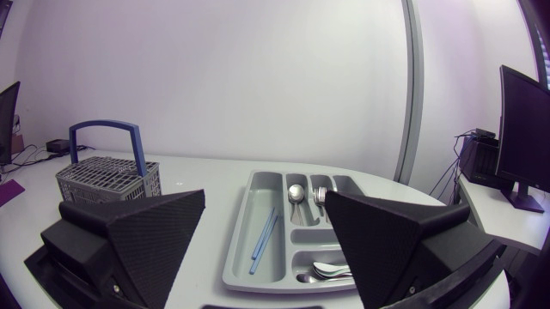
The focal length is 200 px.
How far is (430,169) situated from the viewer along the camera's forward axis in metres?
0.858

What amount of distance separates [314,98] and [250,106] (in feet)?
0.859

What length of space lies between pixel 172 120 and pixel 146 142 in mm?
181

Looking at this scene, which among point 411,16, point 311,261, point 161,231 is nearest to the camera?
point 161,231

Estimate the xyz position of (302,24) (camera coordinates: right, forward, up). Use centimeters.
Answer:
(14.5, 69.7, 50.2)

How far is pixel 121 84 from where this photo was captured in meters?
0.716

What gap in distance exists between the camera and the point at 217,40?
2.302 feet

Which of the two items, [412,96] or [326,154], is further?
[326,154]

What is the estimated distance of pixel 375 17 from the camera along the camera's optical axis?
2.241 ft

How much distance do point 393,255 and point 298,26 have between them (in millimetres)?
844

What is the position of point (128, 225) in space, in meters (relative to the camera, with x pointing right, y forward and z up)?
(-0.041, 0.044, -0.024)

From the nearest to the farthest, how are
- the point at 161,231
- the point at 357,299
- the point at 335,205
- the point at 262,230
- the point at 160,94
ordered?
the point at 161,231 < the point at 335,205 < the point at 357,299 < the point at 262,230 < the point at 160,94

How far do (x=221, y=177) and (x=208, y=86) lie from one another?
14.90 inches

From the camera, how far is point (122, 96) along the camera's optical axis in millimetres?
729

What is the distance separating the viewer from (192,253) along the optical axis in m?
0.275

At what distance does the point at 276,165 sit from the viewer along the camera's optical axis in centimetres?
76.6

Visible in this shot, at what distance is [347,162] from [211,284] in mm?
773

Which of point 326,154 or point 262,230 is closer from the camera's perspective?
point 262,230

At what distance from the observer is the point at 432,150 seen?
2.731 feet

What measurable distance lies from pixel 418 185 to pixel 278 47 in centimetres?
106.0

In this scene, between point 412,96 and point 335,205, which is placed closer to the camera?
point 335,205

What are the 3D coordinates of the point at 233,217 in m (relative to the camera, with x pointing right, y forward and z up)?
(-0.073, 0.399, -0.158)

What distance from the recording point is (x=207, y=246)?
0.299 metres
